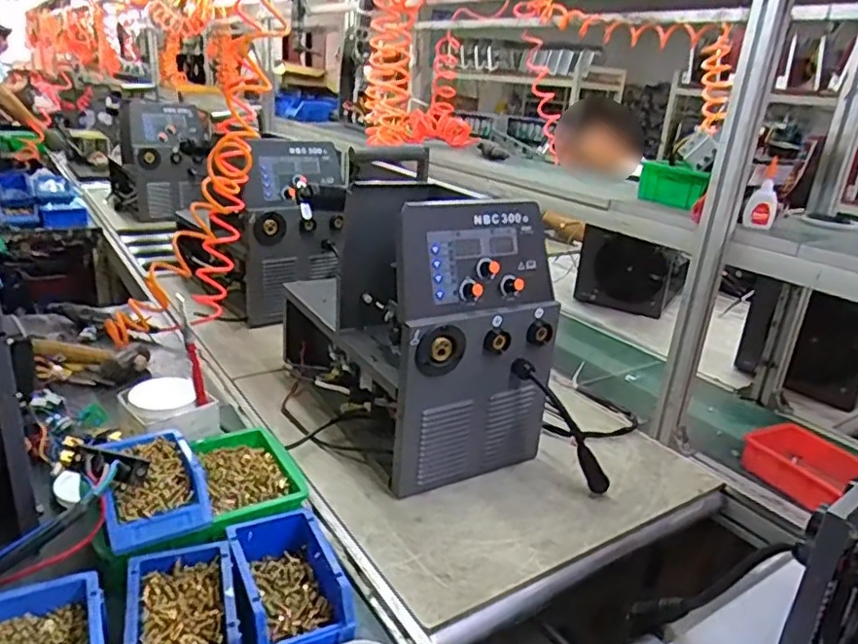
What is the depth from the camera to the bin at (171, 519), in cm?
74.8
